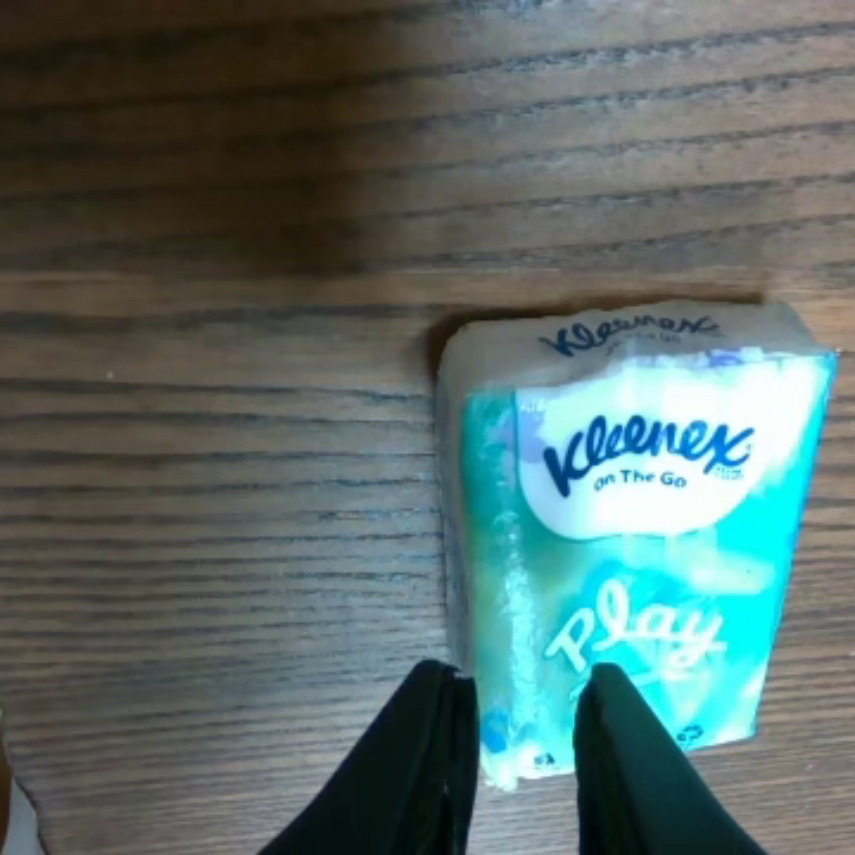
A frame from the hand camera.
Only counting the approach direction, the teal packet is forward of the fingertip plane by 2 centimetres.
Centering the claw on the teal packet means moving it 2 centimetres right and 3 centimetres up.
